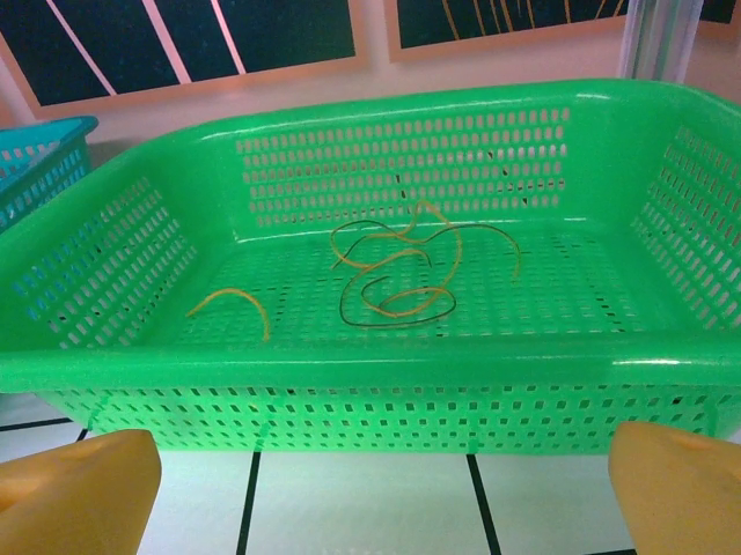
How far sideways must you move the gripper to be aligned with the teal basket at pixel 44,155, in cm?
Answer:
left by 24
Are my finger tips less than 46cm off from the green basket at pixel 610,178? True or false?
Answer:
true
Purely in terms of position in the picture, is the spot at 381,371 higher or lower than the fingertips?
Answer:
higher
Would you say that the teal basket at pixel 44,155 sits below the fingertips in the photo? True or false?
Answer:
false
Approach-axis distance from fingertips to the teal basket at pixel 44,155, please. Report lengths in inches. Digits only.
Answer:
10
